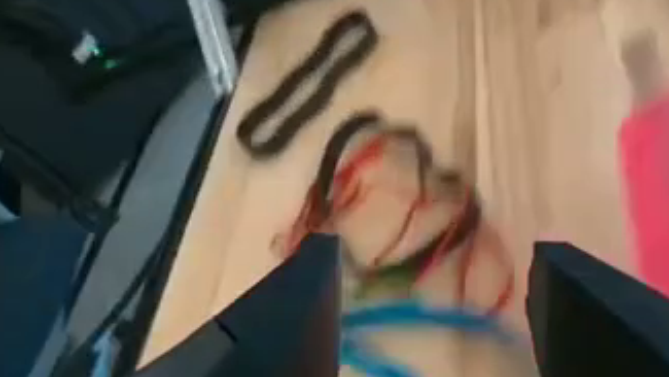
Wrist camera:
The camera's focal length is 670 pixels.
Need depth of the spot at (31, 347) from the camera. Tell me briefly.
Roughly 122.8 cm.

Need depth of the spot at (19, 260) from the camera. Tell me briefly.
Roughly 134.8 cm.

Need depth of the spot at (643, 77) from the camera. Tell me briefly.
Roughly 34.0 cm.

